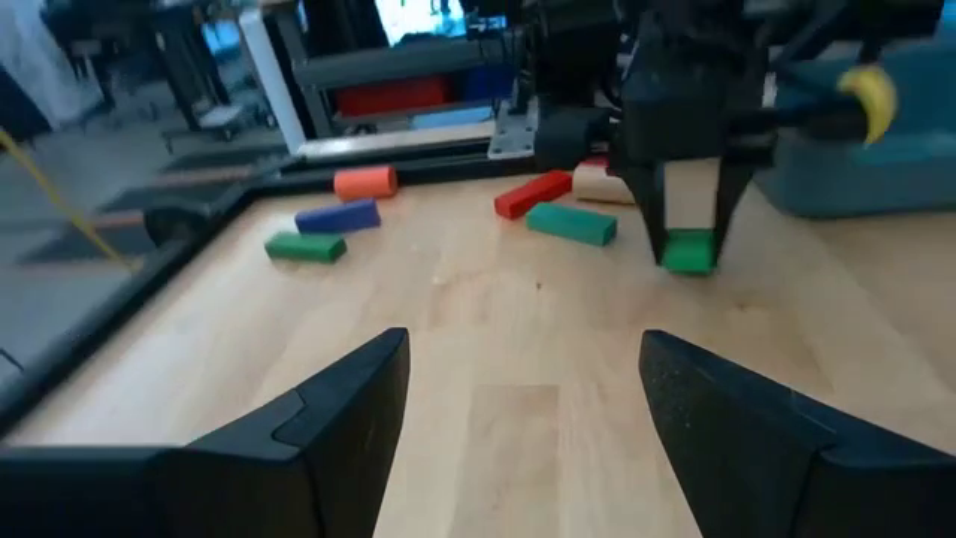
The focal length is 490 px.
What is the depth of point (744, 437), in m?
0.07
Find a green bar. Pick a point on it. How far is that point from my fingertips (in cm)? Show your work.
Where the fingertips would meet: pixel (526, 358), depth ≈ 11.0 cm
Green bar: pixel (568, 224), depth ≈ 39.0 cm
Forward = object depth - fingertip depth = 39.0 - 11.0 = 28.0 cm
Right of the fingertips ≈ 5.9 cm
Down from the fingertips ≈ -5.8 cm
Straight-line distance = sqrt(forward^2 + right^2 + down^2) = sqrt(28.0^2 + 5.9^2 + (-5.8)^2) = 29.2 cm
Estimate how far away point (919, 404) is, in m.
0.23
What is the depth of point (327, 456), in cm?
6.5
